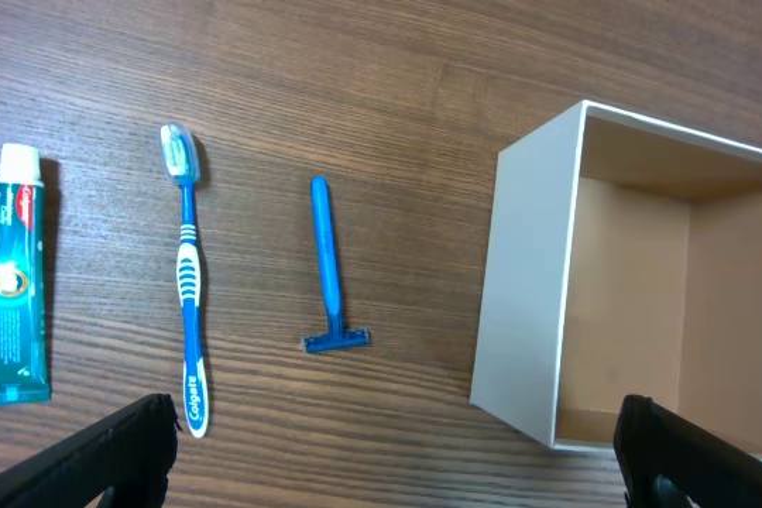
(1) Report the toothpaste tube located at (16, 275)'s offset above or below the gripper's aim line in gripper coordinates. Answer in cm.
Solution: The TCP, moving up or down in gripper coordinates to center on the toothpaste tube located at (16, 275), needs to go 4.7 cm down.
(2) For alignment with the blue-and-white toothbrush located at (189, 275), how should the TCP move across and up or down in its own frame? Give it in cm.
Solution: It's 12.5 cm left and 6.0 cm down in the gripper's frame.
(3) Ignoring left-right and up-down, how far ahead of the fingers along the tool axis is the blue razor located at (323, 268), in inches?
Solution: 7.4 in in the pointing direction.
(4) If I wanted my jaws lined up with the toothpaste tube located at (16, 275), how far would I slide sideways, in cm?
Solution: Close to 20.9 cm left.
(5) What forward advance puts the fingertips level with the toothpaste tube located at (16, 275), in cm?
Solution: Looks like 14.7 cm.
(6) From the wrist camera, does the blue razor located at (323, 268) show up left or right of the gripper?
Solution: I'm going with left.
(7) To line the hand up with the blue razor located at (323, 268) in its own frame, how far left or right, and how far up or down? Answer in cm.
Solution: The alignment correction needed for the blue razor located at (323, 268) in the gripper frame is 4.7 cm left and 6.5 cm down.
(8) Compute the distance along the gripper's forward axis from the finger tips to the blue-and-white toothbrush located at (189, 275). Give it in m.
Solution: Something like 0.170 m.
